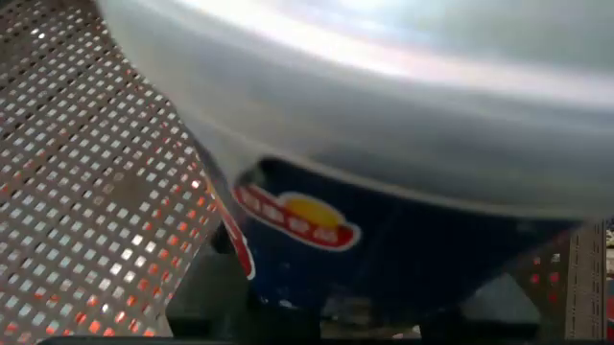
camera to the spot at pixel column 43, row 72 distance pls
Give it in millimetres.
The depth is 281 millimetres.
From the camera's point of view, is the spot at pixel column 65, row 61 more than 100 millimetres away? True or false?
true
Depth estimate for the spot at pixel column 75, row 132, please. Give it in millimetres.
It's about 263 millimetres away.
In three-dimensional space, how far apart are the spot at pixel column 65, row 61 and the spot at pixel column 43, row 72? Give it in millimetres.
Around 20 millimetres.
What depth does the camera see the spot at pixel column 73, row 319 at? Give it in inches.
8.3 inches, roughly.
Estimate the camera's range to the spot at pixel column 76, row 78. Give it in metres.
The depth is 0.279 metres.
